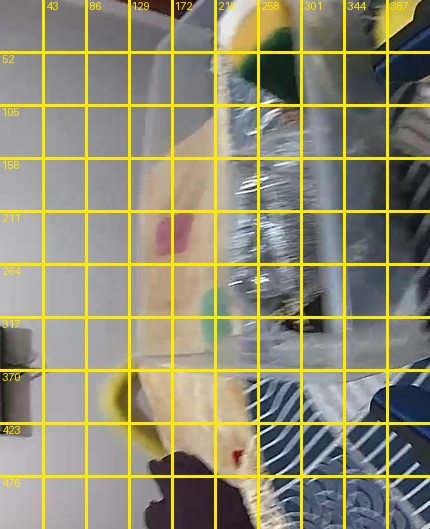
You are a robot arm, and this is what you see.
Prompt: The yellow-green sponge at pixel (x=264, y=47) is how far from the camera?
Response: The yellow-green sponge at pixel (x=264, y=47) sits about 15.2 centimetres away.

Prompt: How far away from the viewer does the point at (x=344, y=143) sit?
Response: 14.3 centimetres from the camera.

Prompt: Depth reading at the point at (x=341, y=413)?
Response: That's 19.4 centimetres.

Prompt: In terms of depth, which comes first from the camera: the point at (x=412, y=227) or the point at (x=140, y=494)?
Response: The point at (x=412, y=227) sits closer.

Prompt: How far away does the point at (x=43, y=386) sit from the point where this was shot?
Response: Roughly 131.1 centimetres.

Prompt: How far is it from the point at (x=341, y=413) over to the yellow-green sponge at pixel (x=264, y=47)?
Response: Straight line: 19.4 centimetres.

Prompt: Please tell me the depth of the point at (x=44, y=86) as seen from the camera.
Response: The camera is 163.4 centimetres from the point at (x=44, y=86).

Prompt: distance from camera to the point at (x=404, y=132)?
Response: The depth is 17.3 centimetres.

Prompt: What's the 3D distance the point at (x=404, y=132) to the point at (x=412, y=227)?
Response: Approximately 5.2 centimetres.

